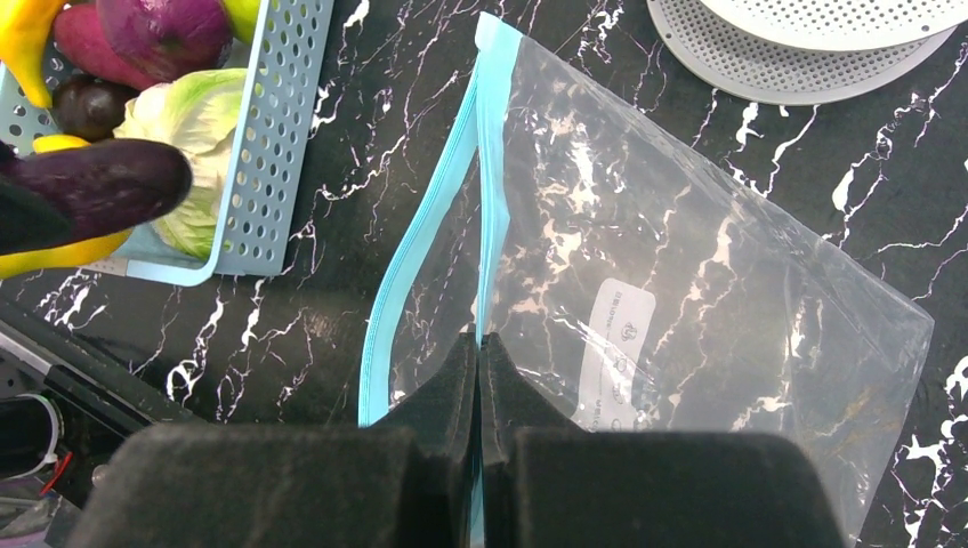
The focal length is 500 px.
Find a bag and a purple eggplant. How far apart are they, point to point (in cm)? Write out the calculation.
Bag: at (684, 316), depth ≈ 32.5 cm
Purple eggplant: at (112, 183), depth ≈ 23.4 cm
Difference in the image plane ≈ 31.7 cm
Depth difference = 32.5 − 23.4 = 9.1 cm
Straight-line distance = √(difference in the image plane² + depth difference²) = √(31.7² + 9.1²) = 33.0 cm
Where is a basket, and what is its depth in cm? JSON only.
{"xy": [253, 164], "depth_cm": 32.6}
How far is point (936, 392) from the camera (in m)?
0.285
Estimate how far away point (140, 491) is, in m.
0.032
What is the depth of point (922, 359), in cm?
28.8
